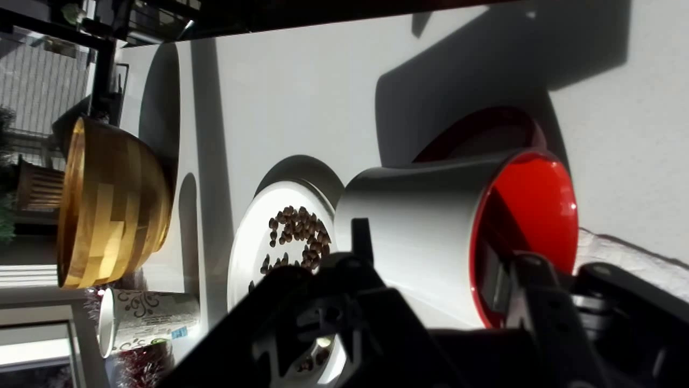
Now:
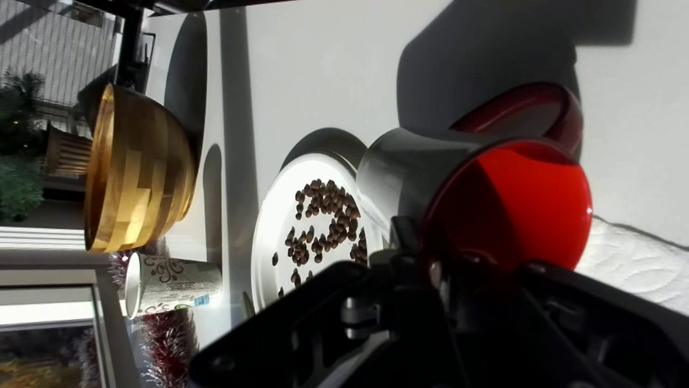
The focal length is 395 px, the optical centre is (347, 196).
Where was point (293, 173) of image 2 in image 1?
[265, 201]
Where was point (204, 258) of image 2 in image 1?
[182, 289]
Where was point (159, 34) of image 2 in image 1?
[132, 64]
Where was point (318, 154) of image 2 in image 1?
[288, 182]
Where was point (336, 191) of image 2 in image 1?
[307, 217]
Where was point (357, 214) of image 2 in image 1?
[328, 240]
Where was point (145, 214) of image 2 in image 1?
[119, 248]
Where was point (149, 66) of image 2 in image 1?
[123, 96]
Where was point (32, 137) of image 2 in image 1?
[3, 173]
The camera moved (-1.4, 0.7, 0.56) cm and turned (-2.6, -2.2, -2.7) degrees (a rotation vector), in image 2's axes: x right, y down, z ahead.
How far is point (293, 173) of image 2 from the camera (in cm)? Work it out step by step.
In image 1: (265, 201)
Lens distortion: small
Without the rotation = (265, 201) rotated by (2.6, 2.2, 2.7) degrees = (281, 180)
Parallax in x = 281 − 293 = -12 px
Pixels from centre = 281 − 347 = -66 px
Depth = (focal length × move right − pixels from centre × move ahead) ÷ parallax = (395 × (-1.4) − (-66) × 0.56) ÷ (-12) = (-553 − (-36.96)) ÷ (-12) = -516.04 ÷ (-12) = 43.0 cm
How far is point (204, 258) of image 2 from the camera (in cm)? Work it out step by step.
In image 1: (182, 289)
Lens distortion: small
Without the rotation = (182, 289) rotated by (2.6, 2.2, 2.7) degrees = (197, 262)
Parallax in x = 197 − 204 = -7 px, too small to triangulate
Depth ≈ 68.4 cm
